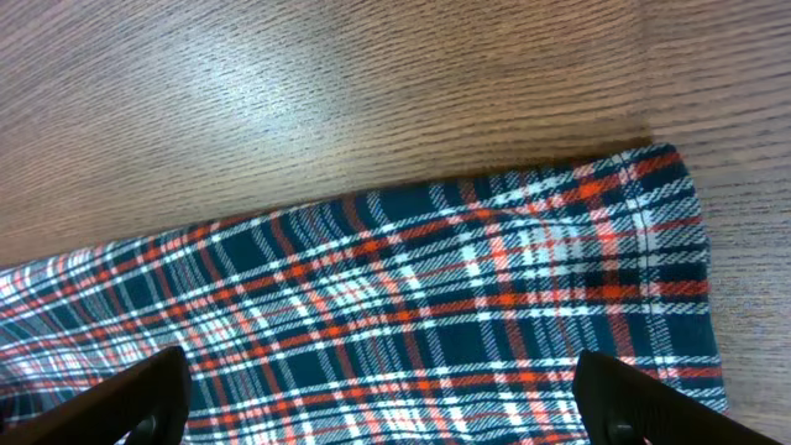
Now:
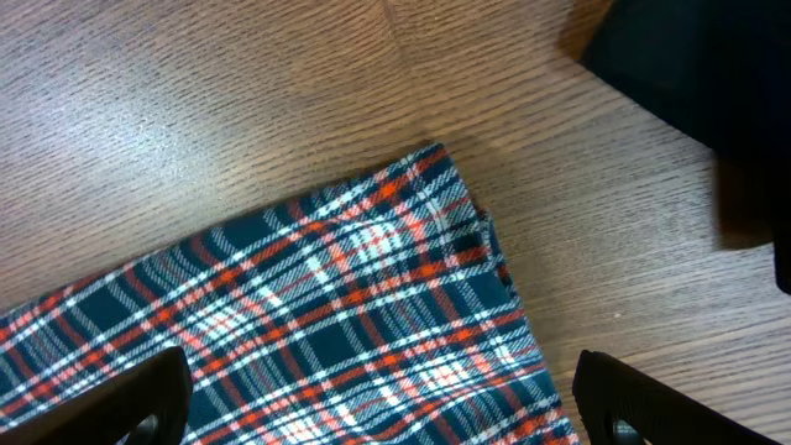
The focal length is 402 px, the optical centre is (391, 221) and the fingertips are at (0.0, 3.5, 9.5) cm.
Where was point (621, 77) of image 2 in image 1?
out of view
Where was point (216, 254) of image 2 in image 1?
[367, 220]
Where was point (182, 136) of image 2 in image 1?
[355, 90]
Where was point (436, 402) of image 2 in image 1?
[564, 435]
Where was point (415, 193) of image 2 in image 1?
[625, 200]
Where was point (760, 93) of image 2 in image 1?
out of view
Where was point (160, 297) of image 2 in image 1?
[298, 252]
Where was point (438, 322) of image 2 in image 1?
[602, 352]
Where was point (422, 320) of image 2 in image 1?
[582, 345]
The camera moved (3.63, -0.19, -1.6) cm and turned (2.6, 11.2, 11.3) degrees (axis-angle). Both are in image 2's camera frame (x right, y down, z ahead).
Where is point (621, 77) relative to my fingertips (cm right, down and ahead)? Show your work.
Same point in image 1: out of view, so can't triangulate
Depth by eye ≈ 13.9 cm
Right of the camera = (x − centre x) × depth / focal length = (621 − 391) × 13.9 / 402 = 8.0 cm
Down from the camera = (y − centre y) × depth / focal length = (77 − 221) × 13.9 / 402 = -5.0 cm
From the fingertips = (right, down, depth) − fingertips = (8.0, -5.0, 13.9) − (0.0, 3.5, 9.5) = (8.0, -8.5, 4.4) cm
Would the fingertips close on that exact spot? no
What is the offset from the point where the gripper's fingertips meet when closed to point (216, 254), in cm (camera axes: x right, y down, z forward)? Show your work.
Same point in image 1: (367, 220)
Lens distortion: small
Without the rotation = (367, 220) rotated by (-2.6, -11.2, -11.3) degrees = (289, 251)
Parallax in x = 289 − 216 = 73 px
Pixels from centre = 289 − 391 = -102 px
Depth = (focal length × move right − pixels from centre × move ahead) / parallax = (402 × 3.63 − (-102) × (-1.6)) / 73 = (1459.26 − 163.2) / 73 = 1296.06 / 73 = 17.8 cm
Right of the camera = (x − centre x) × depth / focal length = (216 − 391) × 17.8 / 402 = -7.7 cm
Down from the camera = (y − centre y) × depth / focal length = (254 − 221) × 17.8 / 402 = 1.5 cm
From the fingertips = (right, down, depth) − fingertips = (-7.7, 1.5, 17.8) − (0.0, 3.5, 9.5) = (-7.7, -2.0, 8.3) cm
Would the fingertips close on that exact spot? no
